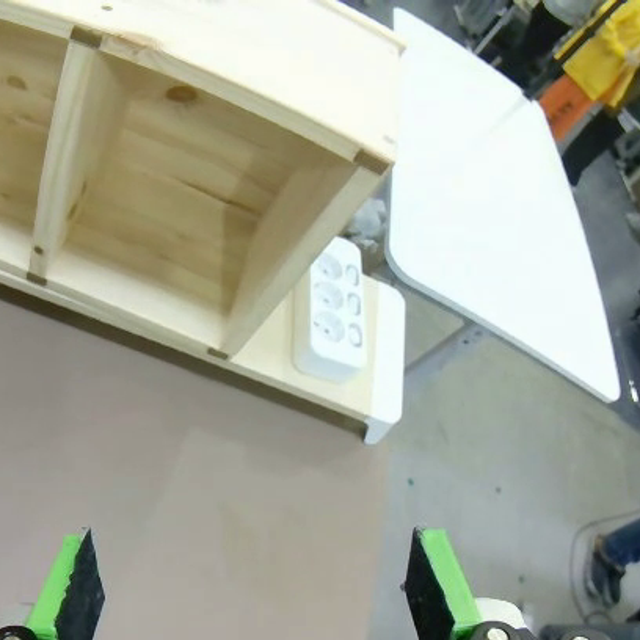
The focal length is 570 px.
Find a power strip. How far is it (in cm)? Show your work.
Pixel: (341, 306)
Opposite edges: (295, 310), (363, 310)
Span in pixels = 363 − 295 = 68 px
Physical span ≈ 7.6 cm
Depth = focal length × physical span / span in pixels = 570 × 7.6 / 68 = 63.7 cm
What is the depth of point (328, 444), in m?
0.634
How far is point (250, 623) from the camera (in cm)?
51.5
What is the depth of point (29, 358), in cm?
53.8
